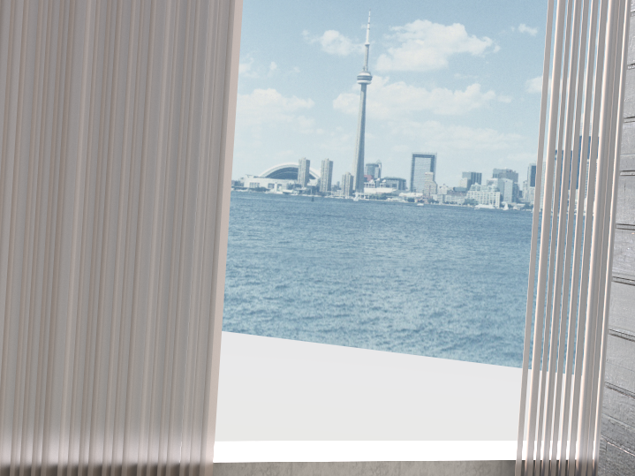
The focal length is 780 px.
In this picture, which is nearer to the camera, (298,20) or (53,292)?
(53,292)

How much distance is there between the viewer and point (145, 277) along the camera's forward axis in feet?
6.90

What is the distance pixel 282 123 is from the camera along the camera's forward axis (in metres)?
32.6

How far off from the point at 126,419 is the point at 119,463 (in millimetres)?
125

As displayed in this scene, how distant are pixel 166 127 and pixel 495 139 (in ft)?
96.5

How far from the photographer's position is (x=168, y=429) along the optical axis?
7.06ft

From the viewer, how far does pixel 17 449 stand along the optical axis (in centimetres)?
202

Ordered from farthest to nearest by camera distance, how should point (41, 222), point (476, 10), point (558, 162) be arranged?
point (476, 10), point (558, 162), point (41, 222)

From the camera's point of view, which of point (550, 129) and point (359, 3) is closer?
point (550, 129)

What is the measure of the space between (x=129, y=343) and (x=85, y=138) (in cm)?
56

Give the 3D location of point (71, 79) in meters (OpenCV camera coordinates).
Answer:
(-0.64, -0.41, 2.00)

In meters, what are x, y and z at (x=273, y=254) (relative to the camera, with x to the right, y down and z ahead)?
(-1.86, 0.70, 32.85)

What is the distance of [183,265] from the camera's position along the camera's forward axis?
82.6 inches

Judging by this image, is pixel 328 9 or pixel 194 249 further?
pixel 328 9

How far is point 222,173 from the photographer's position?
2112mm

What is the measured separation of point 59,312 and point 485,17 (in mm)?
30451

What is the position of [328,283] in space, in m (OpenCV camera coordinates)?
(0.42, 1.84, 32.26)

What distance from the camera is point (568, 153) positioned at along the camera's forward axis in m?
2.38

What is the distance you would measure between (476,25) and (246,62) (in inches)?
374

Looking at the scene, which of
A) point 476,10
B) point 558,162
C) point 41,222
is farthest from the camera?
point 476,10

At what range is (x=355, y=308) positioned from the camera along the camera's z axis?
32.0m

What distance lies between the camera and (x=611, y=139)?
242 centimetres

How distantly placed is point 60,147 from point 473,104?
97.6ft
